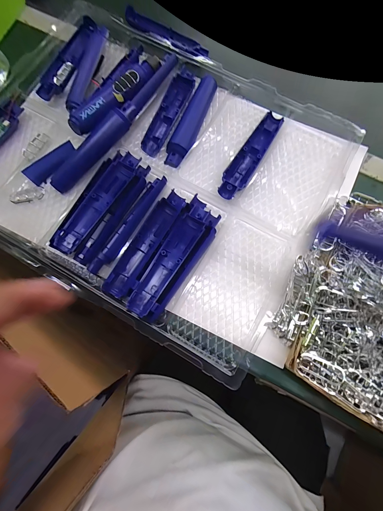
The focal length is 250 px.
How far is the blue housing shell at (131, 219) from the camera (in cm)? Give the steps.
Endpoints: (165, 177), (92, 274)
Physical size ≈ 17.1 cm
Size in the image = √((165 − 92)² + (274 − 177)²) = 121 px
Depth = focal length × physical size ÷ size in the image = 250 × 17.1 ÷ 121 = 35.3 cm
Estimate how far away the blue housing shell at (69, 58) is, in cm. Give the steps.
Endpoints: (94, 22), (41, 99)
Physical size ≈ 15.8 cm
Size in the image = √((94 − 41)² + (99 − 22)²) = 93 px
Depth = focal length × physical size ÷ size in the image = 250 × 15.8 ÷ 93 = 42.5 cm
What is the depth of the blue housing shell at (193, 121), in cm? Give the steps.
Endpoints: (214, 78), (169, 165)
Physical size ≈ 16.0 cm
Size in the image = √((214 − 169)² + (165 − 78)²) = 98 px
Depth = focal length × physical size ÷ size in the image = 250 × 16.0 ÷ 98 = 40.8 cm
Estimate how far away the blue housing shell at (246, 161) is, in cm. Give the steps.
Endpoints: (277, 114), (222, 197)
Physical size ≈ 15.6 cm
Size in the image = √((277 − 222)² + (197 − 114)²) = 100 px
Depth = focal length × physical size ÷ size in the image = 250 × 15.6 ÷ 100 = 39.0 cm
